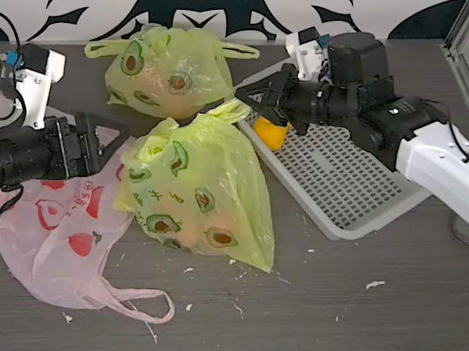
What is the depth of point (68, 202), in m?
0.944
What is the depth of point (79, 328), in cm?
83.8
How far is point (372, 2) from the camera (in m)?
1.192
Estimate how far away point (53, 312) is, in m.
0.858
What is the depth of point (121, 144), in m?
0.603
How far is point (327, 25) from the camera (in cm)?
123.6
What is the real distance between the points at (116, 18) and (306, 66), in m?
0.579
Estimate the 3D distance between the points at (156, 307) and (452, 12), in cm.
90.9
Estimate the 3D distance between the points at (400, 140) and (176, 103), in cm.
46.1
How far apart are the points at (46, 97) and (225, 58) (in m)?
0.493
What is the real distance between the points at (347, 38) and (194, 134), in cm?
24.1
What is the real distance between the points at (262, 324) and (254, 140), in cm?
29.9
